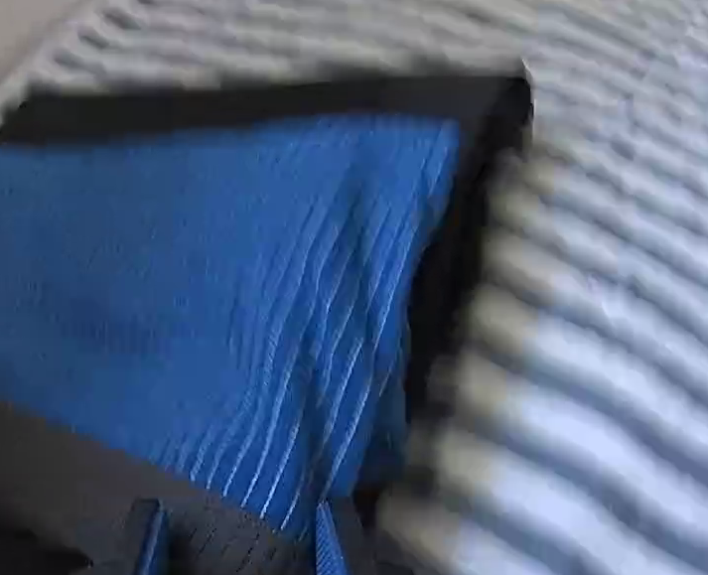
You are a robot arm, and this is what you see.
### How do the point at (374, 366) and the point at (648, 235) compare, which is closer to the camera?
The point at (374, 366).

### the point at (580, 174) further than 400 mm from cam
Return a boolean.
False

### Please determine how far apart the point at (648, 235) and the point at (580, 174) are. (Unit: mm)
Approx. 37 mm.

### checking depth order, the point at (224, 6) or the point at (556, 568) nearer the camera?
The point at (556, 568).

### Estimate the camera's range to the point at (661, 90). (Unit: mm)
Approx. 255 mm.

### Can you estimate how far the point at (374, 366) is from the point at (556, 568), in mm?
Approx. 78 mm.

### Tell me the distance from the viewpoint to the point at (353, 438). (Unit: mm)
Approx. 132 mm.

